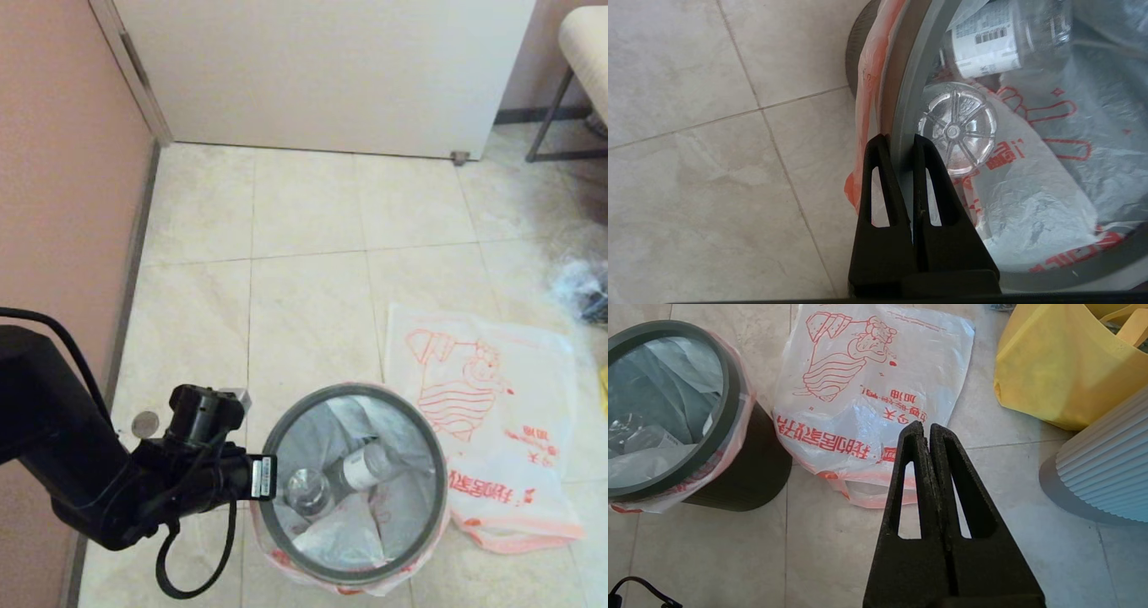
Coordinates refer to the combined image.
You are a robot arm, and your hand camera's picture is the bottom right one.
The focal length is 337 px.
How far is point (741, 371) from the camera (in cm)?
47.4
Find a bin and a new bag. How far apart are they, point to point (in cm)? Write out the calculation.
Bin: at (743, 478), depth ≈ 54.3 cm
New bag: at (874, 378), depth ≈ 60.0 cm
Gap across the image ≈ 27.0 cm
Depth gap = 60.0 - 54.3 = 5.7 cm
Distance = √(gap across the image² + depth gap²) = √(27.0² + 5.7²) = 27.6 cm
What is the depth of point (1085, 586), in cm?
59.3
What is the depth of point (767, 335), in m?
0.746
